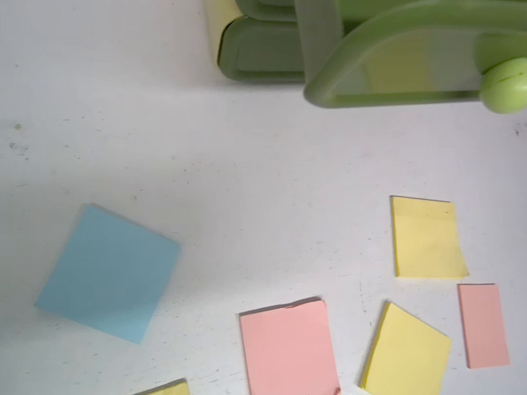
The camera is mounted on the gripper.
1. Relative to the pink note at [482, 317], is the camera's pointing error a rightward one?
no
2. Poking the light blue sticky note at [110, 279] so it moves toward the image's vertical centre line: right or left side?
left
